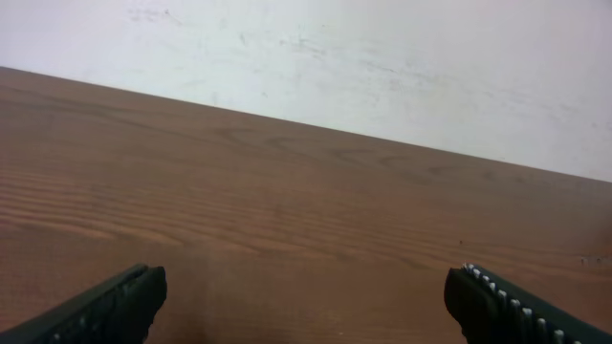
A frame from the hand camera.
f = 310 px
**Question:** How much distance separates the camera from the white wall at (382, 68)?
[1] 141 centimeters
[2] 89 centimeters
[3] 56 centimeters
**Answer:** 3

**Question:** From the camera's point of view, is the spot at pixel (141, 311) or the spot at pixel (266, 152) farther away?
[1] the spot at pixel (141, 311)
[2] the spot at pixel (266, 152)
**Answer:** 2

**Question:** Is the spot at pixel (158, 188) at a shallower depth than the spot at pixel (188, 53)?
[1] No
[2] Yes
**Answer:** 2

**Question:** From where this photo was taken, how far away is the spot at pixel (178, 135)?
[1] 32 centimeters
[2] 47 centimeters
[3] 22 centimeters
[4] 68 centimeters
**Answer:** 2

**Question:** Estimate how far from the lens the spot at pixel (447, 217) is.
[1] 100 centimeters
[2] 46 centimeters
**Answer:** 2

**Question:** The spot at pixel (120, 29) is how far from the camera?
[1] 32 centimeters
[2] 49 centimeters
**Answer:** 2

